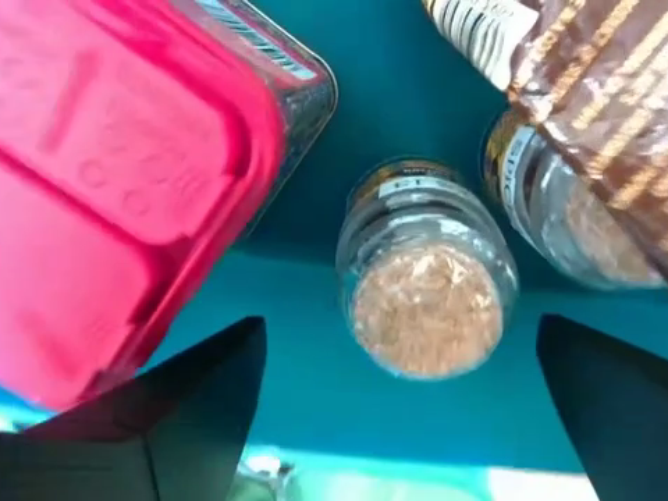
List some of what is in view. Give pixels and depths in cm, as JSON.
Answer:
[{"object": "brown bag", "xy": [649, 125], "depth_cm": 6.3}, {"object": "pink-lidded container", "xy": [66, 181], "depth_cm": 6.0}]

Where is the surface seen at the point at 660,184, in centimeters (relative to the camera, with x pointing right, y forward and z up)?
(4.9, 6.4, 1.0)

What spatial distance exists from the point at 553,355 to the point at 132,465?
82 millimetres

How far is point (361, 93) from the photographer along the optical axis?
0.132 meters

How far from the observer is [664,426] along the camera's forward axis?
64 millimetres

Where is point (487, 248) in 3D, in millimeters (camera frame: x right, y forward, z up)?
(31, 89, 0)

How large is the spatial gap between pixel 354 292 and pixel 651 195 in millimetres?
53

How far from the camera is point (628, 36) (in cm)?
6.3

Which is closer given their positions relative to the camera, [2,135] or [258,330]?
[2,135]

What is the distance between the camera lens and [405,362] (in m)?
0.090

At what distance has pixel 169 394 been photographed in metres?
0.069

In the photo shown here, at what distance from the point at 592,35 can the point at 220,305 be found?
0.121 meters

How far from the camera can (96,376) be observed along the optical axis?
0.070 meters

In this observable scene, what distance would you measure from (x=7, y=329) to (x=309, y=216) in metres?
0.092

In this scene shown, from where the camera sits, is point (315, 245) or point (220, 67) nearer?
point (220, 67)

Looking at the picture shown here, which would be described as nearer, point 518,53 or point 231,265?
point 518,53

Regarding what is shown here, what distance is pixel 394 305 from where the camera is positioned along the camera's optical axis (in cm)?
8.7

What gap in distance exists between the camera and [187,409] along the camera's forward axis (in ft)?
0.229
